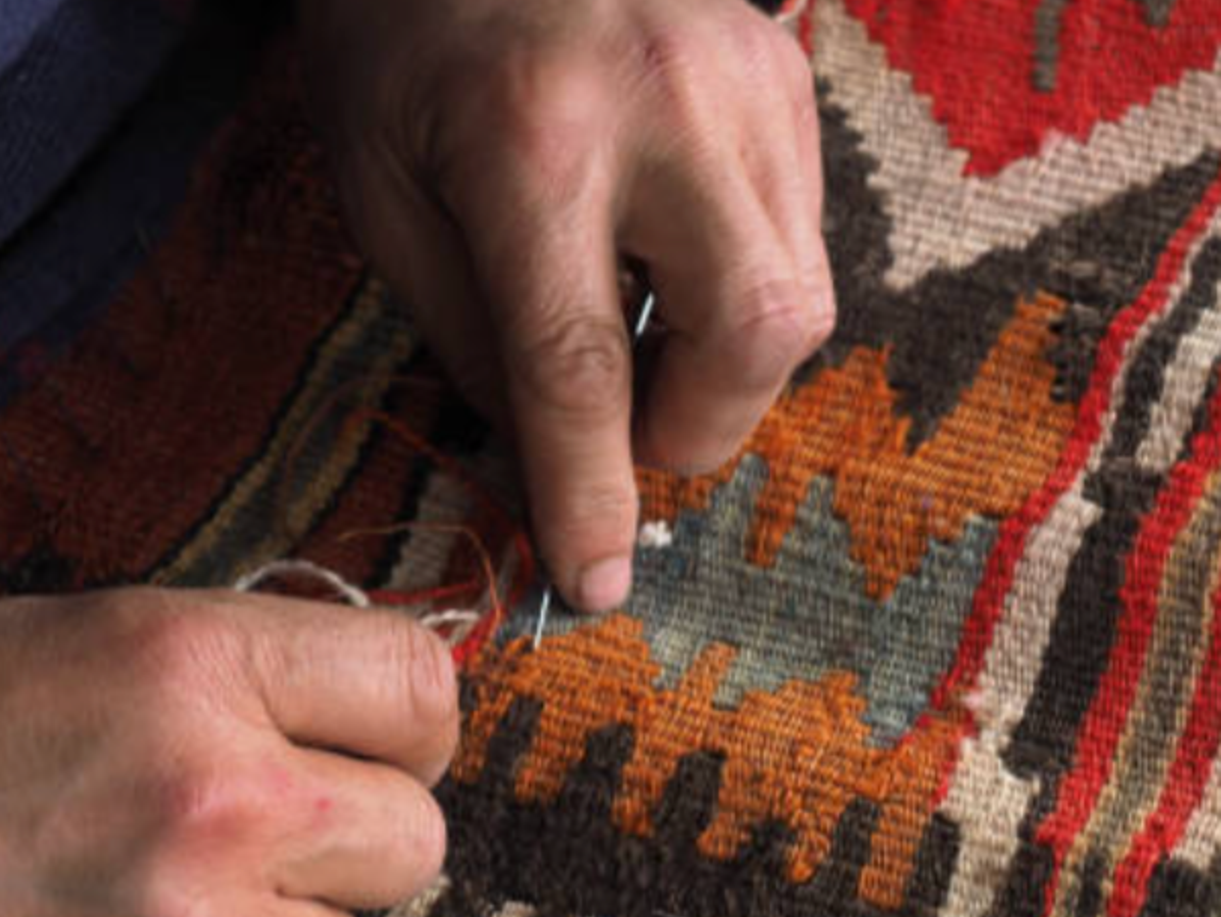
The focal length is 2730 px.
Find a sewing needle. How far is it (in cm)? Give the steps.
Pixel: (550, 587)
Opposite edges: (533, 644), (652, 293)
Size in pixels = sqrt((652 - 533)^2 + (644 - 293)^2) = 371 px
Real size ≈ 6.5 cm
Distance = focal length * real size / size in pixels = 2730 * 6.5 / 371 = 47.8 cm
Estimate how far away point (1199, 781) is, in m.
0.459
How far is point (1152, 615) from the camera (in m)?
0.472
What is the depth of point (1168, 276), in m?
0.497
